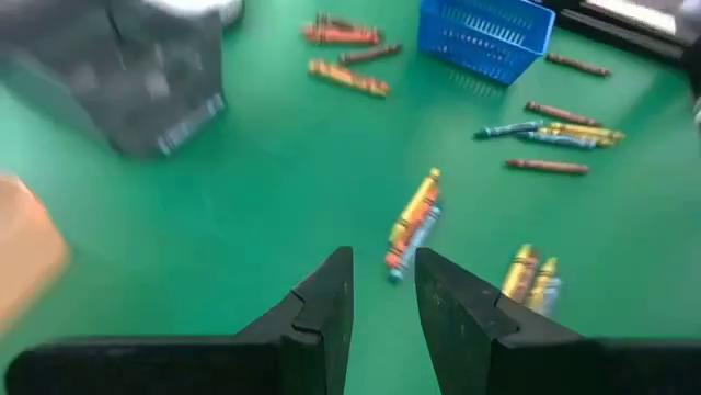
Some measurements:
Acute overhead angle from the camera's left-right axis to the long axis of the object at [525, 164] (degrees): 1°
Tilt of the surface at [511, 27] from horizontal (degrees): 74°
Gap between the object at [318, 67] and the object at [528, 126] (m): 0.10 m
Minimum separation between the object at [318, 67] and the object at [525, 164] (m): 0.15 m
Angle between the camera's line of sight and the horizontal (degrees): 56°
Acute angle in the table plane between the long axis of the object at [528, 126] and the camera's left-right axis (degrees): 15°
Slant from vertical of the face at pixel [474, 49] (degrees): 8°
